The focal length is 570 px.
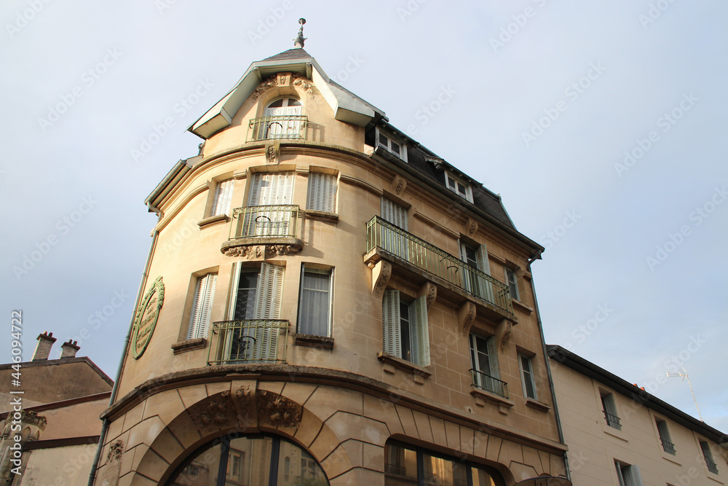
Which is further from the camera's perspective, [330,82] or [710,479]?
[710,479]

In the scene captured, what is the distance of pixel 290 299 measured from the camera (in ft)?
40.6

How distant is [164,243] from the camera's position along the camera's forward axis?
15.6 metres

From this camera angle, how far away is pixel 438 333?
46.3 feet

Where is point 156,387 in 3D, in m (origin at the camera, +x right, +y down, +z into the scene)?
(-4.24, 2.96, 11.59)

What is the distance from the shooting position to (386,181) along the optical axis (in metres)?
15.8

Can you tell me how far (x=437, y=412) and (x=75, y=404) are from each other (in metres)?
13.8

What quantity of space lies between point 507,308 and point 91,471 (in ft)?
37.2

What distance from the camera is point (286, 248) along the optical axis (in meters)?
13.0

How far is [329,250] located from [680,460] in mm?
16689

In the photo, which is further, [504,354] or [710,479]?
[710,479]

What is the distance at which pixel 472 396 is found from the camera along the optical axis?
1379 centimetres

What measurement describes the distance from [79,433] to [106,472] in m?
9.01

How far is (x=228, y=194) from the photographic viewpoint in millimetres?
14812

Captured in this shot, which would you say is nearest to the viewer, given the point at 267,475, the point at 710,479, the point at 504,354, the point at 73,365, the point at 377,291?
the point at 267,475

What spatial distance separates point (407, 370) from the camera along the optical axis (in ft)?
41.6

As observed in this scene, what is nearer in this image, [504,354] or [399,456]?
[399,456]

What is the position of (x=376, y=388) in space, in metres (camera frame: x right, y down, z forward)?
(0.26, 2.98, 11.61)

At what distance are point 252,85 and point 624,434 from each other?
1628cm

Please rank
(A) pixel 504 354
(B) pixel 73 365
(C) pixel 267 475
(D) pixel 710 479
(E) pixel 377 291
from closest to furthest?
(C) pixel 267 475 → (E) pixel 377 291 → (A) pixel 504 354 → (D) pixel 710 479 → (B) pixel 73 365

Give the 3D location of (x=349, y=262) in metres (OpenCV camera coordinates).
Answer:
(-0.33, 0.46, 13.26)

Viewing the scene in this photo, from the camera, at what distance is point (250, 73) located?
1670 cm

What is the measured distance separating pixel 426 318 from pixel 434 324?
393 millimetres
